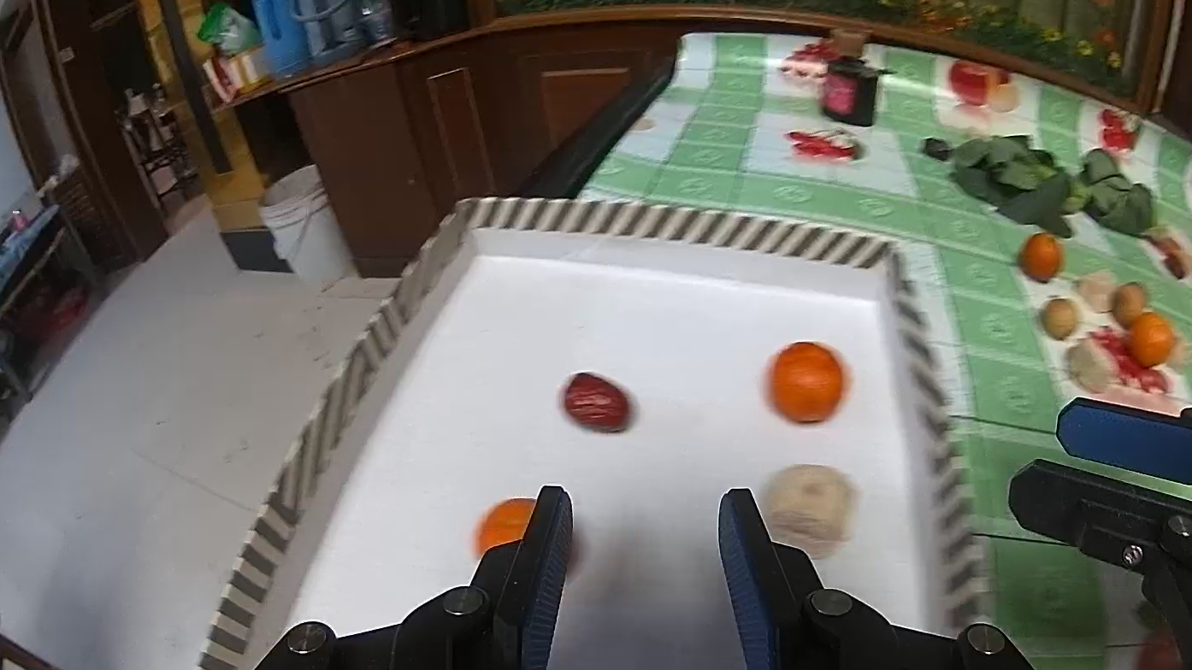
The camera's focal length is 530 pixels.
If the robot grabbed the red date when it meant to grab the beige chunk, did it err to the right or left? Left
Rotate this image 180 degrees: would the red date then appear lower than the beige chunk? Yes
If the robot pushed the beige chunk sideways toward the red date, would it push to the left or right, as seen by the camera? Left
